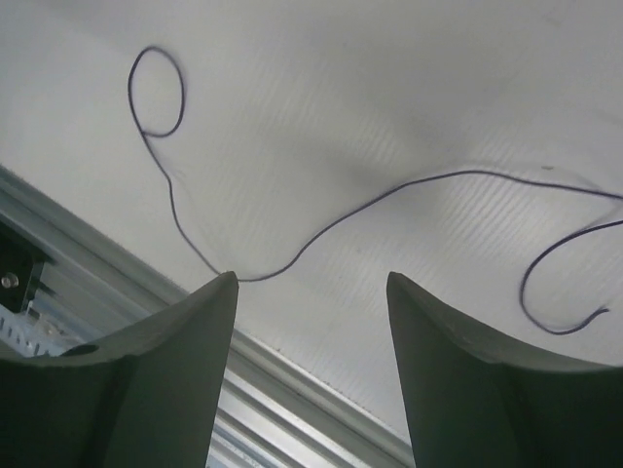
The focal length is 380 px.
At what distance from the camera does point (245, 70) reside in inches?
9.74

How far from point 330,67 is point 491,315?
0.616 feet

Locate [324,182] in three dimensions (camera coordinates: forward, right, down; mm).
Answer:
(252, 8, -37)

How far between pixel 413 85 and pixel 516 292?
0.471 feet

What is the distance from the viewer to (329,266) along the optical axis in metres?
0.265

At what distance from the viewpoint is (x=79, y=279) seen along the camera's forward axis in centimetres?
32.6

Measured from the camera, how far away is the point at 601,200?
0.215 meters

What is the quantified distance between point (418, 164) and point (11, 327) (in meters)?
0.400

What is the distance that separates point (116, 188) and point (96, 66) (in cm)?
8.9

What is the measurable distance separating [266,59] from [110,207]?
0.554 feet

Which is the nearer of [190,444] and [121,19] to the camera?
[190,444]

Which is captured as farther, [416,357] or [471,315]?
[471,315]

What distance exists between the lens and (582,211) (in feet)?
0.715

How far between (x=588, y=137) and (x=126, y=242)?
32.4cm

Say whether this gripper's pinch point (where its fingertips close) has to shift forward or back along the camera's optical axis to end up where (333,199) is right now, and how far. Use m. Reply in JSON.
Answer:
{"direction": "forward", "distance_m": 0.104}

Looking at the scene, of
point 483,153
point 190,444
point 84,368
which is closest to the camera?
point 84,368

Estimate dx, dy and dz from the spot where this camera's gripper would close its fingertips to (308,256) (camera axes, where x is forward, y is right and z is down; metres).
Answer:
(0.118, -0.002, -0.005)

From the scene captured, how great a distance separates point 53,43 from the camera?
27.8 centimetres

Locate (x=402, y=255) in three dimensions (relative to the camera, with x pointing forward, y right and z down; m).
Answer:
(0.251, 0.059, 0.011)

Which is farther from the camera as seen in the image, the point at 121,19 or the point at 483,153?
the point at 121,19

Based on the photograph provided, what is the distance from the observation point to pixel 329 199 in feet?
0.833

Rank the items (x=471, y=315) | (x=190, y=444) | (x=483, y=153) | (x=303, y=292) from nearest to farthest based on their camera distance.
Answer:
(x=190, y=444), (x=483, y=153), (x=471, y=315), (x=303, y=292)

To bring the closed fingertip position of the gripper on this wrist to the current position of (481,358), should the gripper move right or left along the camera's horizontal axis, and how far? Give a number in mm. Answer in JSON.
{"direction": "right", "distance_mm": 32}

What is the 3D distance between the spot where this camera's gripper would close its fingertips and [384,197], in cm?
11.5

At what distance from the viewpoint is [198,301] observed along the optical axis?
10.9 centimetres

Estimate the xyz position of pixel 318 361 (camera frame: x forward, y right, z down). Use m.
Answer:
(0.286, 0.005, 0.092)

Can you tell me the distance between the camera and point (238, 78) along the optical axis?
0.250 m
